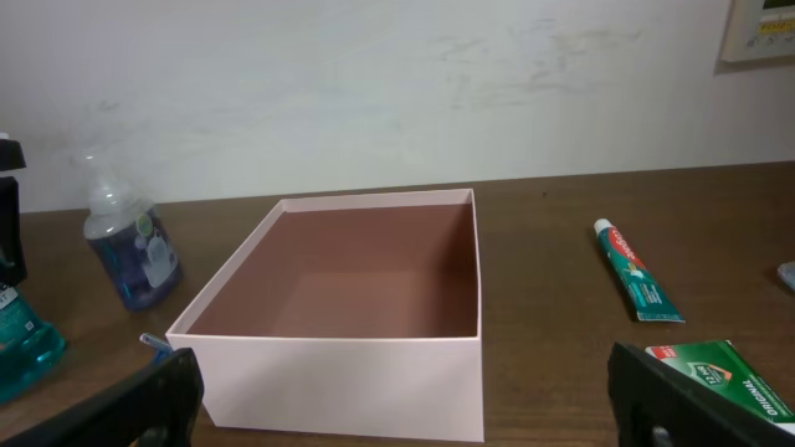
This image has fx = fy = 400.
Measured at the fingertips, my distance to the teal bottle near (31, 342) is 41.6 centimetres.
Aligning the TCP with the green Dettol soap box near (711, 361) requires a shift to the right.
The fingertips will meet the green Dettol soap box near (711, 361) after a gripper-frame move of 20.1 centimetres right, 11.5 centimetres down and 12.3 centimetres forward.
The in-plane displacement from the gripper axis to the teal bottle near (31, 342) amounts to 32.1 centimetres left and 17.2 centimetres down.
